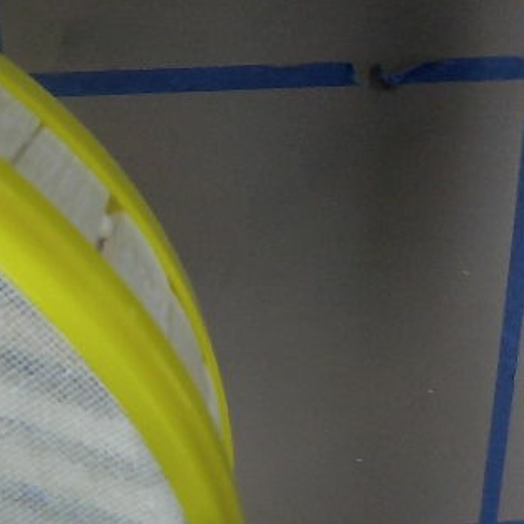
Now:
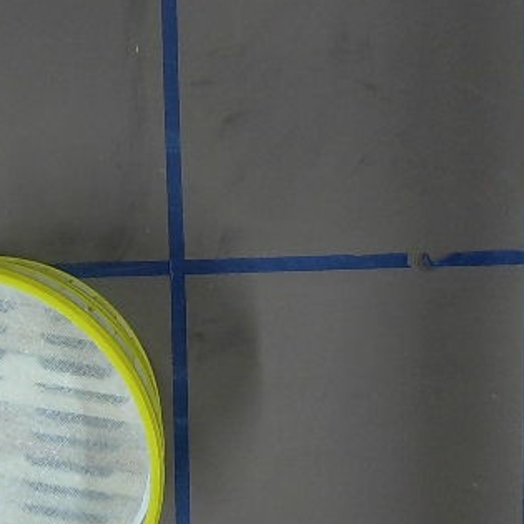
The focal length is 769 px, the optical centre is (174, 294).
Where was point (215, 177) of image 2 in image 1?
out of view
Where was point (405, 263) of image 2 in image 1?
[349, 79]
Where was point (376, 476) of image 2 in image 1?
[299, 385]
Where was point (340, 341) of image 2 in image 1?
[249, 200]
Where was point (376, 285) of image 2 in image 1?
[305, 112]
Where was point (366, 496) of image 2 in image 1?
[284, 411]
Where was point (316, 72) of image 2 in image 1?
out of view
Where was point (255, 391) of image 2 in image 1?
hidden
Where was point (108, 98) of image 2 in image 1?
out of view
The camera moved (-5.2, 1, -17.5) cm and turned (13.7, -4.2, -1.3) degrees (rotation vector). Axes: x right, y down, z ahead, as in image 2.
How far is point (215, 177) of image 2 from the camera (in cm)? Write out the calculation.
Same point in image 1: out of view, so can't triangulate
Estimated depth ≈ 51.3 cm
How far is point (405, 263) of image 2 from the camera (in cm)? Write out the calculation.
Same point in image 1: (349, 79)
Lens distortion: small
Without the rotation = (349, 79) rotated by (-13.7, 4.2, 1.3) degrees = (405, 271)
Parallax in y = 271 - 263 = 8 px, too small to triangulate
Estimated depth ≈ 51.8 cm
